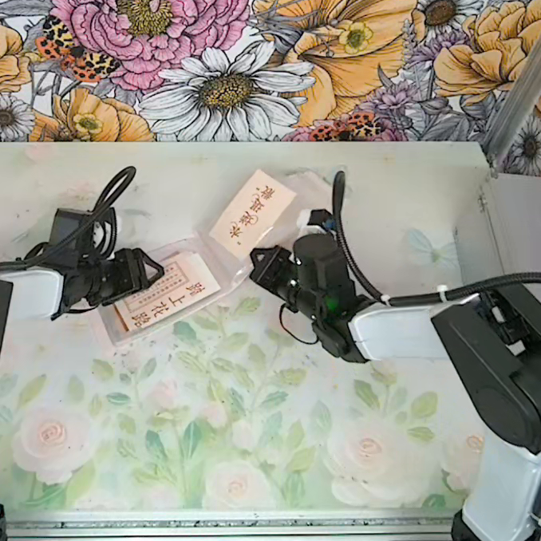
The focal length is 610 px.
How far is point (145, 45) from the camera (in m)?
1.090
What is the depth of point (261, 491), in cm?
82.6
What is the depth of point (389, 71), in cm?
114.4
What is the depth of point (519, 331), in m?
0.575
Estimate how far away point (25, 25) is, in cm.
105.8
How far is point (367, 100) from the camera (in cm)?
119.2
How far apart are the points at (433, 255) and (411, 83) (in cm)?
33.7
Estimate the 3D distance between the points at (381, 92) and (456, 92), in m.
0.145
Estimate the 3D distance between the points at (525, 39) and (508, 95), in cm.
12.9
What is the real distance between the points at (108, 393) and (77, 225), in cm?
27.3
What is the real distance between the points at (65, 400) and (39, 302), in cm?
27.0
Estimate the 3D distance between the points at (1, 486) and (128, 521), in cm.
18.0
